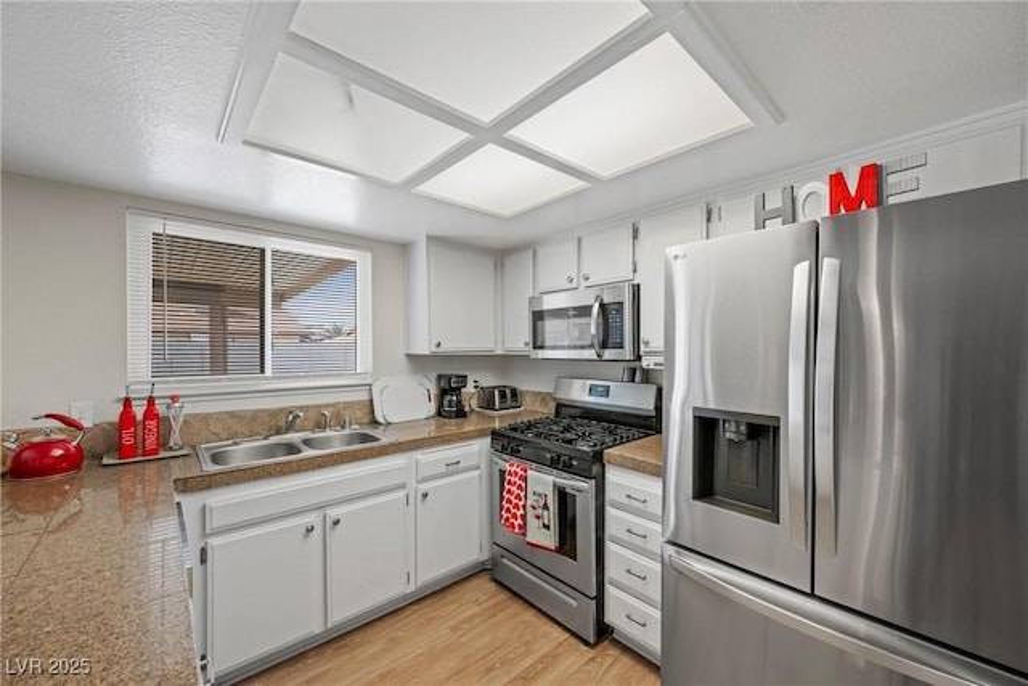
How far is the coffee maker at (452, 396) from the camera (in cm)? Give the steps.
Edges: (451, 373), (451, 418)
Real size ≈ 32.9 cm
Apparent size = 418 - 373 = 45 px
Focal length ≈ 420 px
Depth = focal length × real size / apparent size = 420 × 32.9 / 45 = 307.1 cm
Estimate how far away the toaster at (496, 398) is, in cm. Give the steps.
Edges: (476, 398), (520, 397)
Real size ≈ 33.9 cm
Apparent size = √((520 - 476)² + (398 - 397)²) = 44 px
Depth = focal length × real size / apparent size = 420 × 33.9 / 44 = 323.6 cm
